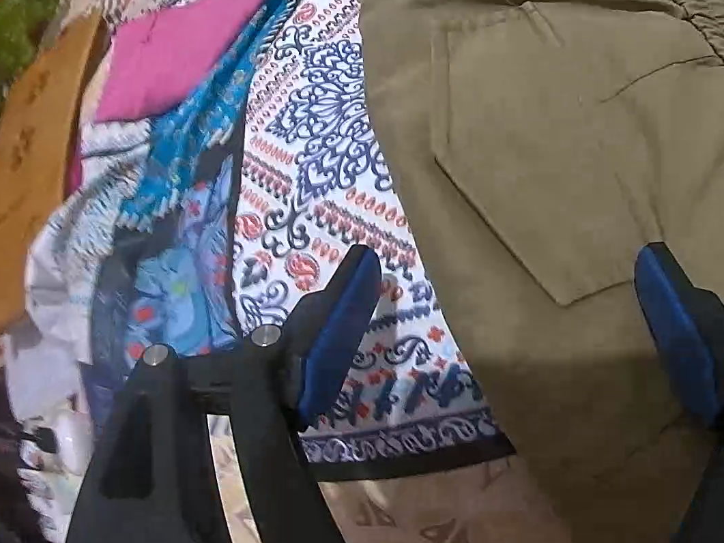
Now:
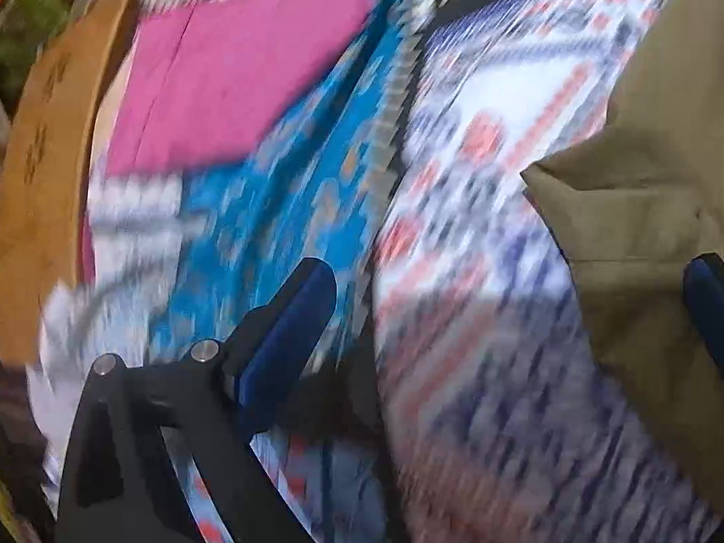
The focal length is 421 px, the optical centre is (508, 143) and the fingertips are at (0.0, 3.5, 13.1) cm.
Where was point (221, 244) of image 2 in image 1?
[175, 133]
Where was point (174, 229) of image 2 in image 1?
[144, 145]
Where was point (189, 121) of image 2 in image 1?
[157, 76]
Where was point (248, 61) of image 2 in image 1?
[197, 35]
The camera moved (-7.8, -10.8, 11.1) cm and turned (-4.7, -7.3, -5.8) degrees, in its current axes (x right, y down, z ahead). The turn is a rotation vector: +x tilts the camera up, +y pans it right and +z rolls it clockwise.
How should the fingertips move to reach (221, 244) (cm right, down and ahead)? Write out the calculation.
Match in image 1: (175, 133)
Lens distortion: too large to triangulate
Estimated depth ≈ 18.1 cm
Right of the camera ≈ -15.3 cm
Down from the camera ≈ 5.4 cm
From the fingertips = (right, down, depth) − fingertips = (-15.3, 5.4, 18.1) − (0.0, 3.5, 13.1) = (-15.3, 1.9, 5.0) cm
Would the fingertips close on that exact spot? no
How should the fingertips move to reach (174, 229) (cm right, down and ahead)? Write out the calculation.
Match in image 1: (144, 145)
Lens distortion: too large to triangulate
Estimated depth ≈ 19.4 cm
Right of the camera ≈ -20.6 cm
Down from the camera ≈ 5.3 cm
From the fingertips = (right, down, depth) − fingertips = (-20.6, 5.3, 19.4) − (0.0, 3.5, 13.1) = (-20.6, 1.8, 6.3) cm
Would the fingertips close on that exact spot? no
